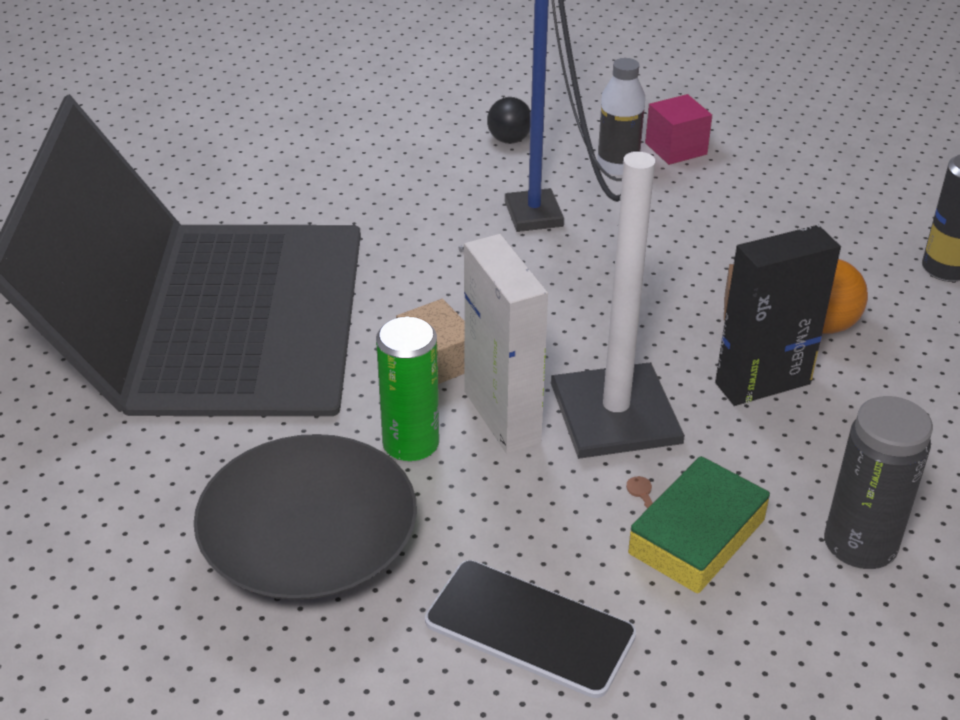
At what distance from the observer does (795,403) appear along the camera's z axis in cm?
129.0

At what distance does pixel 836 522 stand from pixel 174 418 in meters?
0.614

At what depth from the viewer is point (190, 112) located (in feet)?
5.592

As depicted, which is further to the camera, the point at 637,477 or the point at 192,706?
the point at 637,477

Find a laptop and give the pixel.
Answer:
(174,290)

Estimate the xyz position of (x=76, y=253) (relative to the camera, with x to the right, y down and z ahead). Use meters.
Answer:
(-0.389, -0.103, 1.288)

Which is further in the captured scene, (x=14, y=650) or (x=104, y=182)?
(x=104, y=182)

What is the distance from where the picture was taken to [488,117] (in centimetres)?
162.7

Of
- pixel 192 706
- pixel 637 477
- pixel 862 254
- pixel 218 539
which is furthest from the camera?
pixel 862 254

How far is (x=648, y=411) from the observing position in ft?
4.128

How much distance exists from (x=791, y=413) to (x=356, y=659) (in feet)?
1.608

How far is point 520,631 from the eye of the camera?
107.0 centimetres

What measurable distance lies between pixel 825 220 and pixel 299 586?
0.770 meters

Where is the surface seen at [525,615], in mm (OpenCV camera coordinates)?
(37, 207, 1082)

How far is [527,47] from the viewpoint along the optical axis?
1842 millimetres

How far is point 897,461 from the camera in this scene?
1044 millimetres

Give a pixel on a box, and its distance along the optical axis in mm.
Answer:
(504,342), 1157 mm

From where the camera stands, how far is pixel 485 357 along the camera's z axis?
3.985 ft

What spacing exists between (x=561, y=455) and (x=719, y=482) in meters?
0.153
